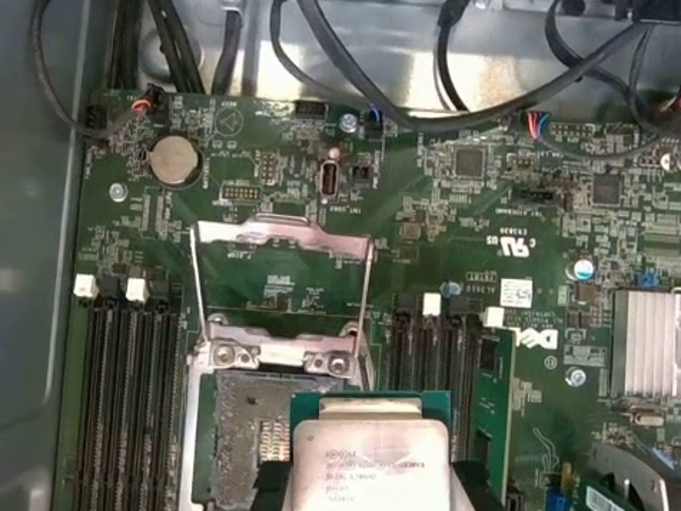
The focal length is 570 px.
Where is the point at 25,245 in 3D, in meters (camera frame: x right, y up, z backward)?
(-0.115, 0.004, -0.205)

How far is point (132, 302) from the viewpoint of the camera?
22.5 cm

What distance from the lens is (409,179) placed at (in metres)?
0.238

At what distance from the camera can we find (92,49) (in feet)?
0.792

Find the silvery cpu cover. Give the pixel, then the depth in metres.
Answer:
(276, 269), 0.236 metres

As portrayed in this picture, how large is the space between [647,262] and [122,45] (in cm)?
24.8

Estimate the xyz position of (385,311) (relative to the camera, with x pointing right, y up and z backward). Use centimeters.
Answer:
(1.9, -2.3, -23.4)

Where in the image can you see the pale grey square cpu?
(369, 497)

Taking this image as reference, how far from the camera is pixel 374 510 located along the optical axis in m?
0.153

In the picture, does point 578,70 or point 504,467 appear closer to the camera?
point 504,467

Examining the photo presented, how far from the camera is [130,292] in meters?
0.217

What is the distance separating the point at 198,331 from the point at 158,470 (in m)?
0.058

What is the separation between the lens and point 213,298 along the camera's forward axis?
0.770 feet

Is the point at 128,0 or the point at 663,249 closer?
the point at 663,249

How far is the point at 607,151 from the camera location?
0.239m

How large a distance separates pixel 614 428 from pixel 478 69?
0.164 metres

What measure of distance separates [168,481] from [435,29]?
226mm

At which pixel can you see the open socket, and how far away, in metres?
(242, 443), 0.228 metres

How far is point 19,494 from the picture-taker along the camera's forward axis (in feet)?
0.698

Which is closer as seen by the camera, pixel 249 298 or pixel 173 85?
pixel 249 298
